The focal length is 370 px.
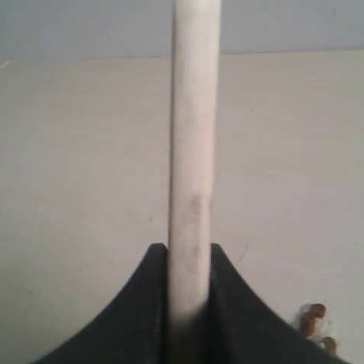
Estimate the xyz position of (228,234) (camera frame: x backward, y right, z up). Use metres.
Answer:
(-0.276, 0.034, -0.039)

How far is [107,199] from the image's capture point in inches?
13.50

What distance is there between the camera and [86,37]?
0.597 meters

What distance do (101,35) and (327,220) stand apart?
0.466 meters

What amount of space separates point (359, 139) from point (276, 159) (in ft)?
0.225

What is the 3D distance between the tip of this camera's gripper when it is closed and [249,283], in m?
0.135

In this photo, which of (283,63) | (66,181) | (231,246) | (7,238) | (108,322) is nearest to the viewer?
(108,322)

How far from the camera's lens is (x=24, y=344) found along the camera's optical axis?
0.843ft

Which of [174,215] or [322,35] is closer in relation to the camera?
[174,215]

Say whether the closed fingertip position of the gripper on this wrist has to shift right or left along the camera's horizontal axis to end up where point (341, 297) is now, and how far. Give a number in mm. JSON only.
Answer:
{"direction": "right", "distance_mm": 93}

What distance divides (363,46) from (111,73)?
337mm

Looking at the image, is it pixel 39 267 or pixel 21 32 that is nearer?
pixel 39 267

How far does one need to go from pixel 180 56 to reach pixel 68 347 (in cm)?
5.8

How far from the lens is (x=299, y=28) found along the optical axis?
42.2 centimetres

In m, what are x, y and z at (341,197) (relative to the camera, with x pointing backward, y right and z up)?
(-0.272, 0.115, -0.011)

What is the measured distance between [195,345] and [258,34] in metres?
0.431

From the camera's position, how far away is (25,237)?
335mm

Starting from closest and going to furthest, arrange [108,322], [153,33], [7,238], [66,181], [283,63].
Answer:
[108,322]
[7,238]
[66,181]
[283,63]
[153,33]

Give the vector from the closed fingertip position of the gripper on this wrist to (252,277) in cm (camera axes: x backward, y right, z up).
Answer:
(-12.4, 4.6, -3.5)

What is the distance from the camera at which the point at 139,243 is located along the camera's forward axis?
0.961 feet

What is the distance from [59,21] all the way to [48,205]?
1.241 feet

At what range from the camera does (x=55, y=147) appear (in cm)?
43.7

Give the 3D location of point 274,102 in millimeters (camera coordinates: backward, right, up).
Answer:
(-382, 95, 82)

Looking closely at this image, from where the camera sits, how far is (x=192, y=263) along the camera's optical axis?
0.279 ft

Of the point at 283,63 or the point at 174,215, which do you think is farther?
the point at 283,63

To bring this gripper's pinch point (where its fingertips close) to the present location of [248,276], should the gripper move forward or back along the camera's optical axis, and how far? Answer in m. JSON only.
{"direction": "forward", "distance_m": 0.126}

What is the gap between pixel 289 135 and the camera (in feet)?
1.106
